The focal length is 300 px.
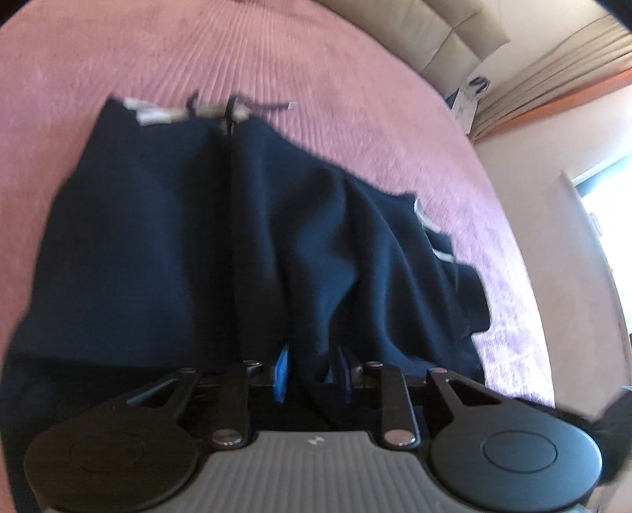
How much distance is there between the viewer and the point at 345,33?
0.81 meters

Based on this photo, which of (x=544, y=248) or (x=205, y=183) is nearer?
(x=205, y=183)

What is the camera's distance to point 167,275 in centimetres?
15.3

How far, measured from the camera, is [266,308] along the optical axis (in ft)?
0.52

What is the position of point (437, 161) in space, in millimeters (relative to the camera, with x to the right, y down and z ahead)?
(309, -291, 651)

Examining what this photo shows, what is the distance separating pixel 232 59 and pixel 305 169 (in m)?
0.29

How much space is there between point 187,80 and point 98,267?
27.5cm

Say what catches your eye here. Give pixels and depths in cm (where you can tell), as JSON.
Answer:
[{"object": "dark drawstring", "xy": [273, 106], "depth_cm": 34.0}, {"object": "beige padded headboard", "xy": [435, 31]}, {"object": "pink bed cover", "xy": [356, 79], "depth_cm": 58.0}, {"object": "white bag", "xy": [469, 98], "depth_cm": 157.6}, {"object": "navy garment", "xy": [196, 236]}]

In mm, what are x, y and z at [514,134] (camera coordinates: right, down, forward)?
(1360, -971, 1473)

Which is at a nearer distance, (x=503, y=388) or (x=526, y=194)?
(x=503, y=388)

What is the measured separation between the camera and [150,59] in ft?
0.81

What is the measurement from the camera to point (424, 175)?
54.8 centimetres

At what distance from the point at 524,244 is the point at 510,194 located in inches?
13.43

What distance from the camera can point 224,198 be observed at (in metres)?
0.19

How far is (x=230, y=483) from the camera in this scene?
0.04m

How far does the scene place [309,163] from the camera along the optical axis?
0.23 meters

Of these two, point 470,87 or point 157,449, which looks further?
point 470,87

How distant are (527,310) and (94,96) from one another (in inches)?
41.30
